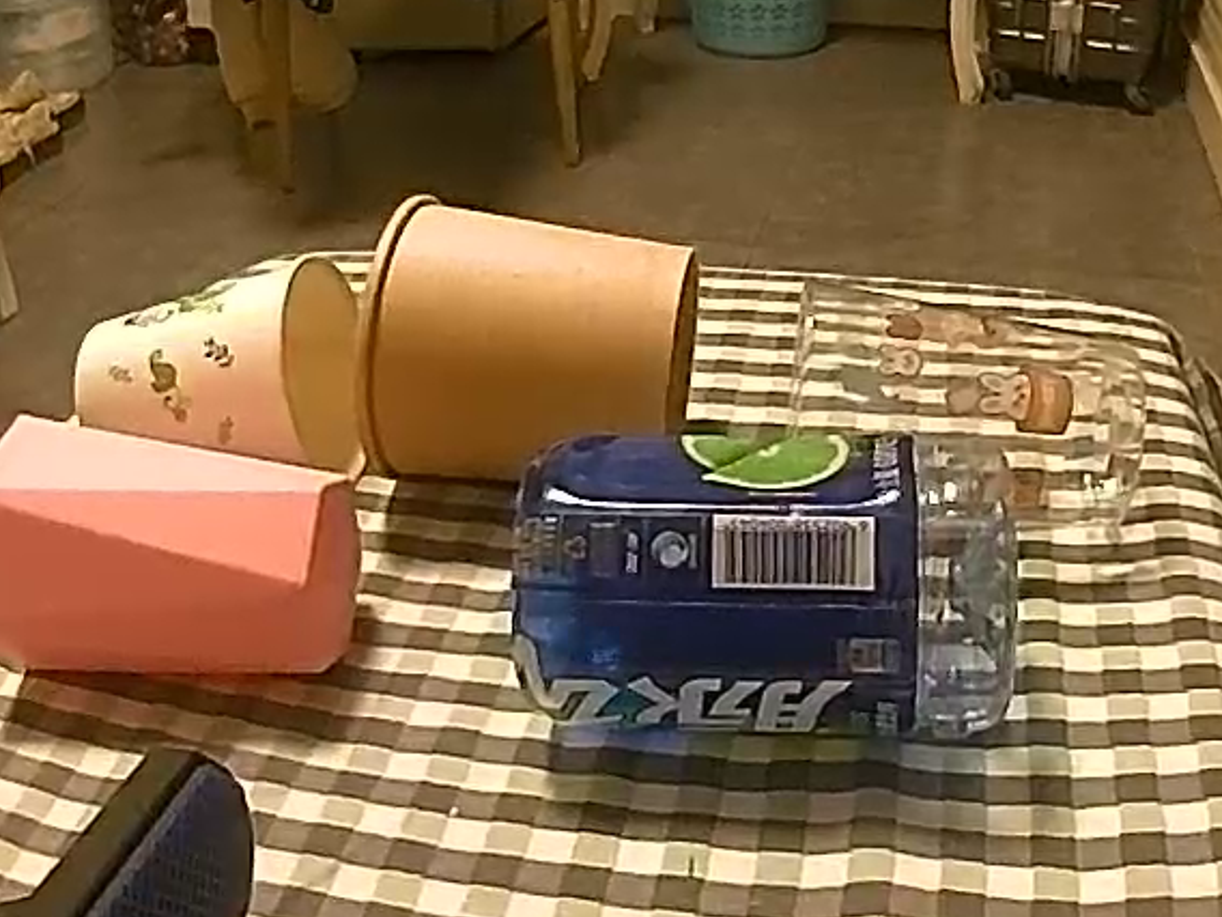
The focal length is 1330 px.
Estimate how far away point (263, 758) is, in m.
0.298
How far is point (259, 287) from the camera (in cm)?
37.1
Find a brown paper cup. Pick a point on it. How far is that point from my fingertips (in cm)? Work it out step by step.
Where the fingertips would meet: at (823, 752), depth ≈ 12.9 cm
Brown paper cup: at (504, 332), depth ≈ 36.3 cm
Forward = object depth - fingertip depth = 36.3 - 12.9 = 23.4 cm
Right of the fingertips ≈ -8.7 cm
Down from the fingertips ≈ -5.1 cm
Straight-line distance = √(forward² + right² + down²) = √(23.4² + (-8.7)² + (-5.1)²) = 25.5 cm
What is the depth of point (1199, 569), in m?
0.367
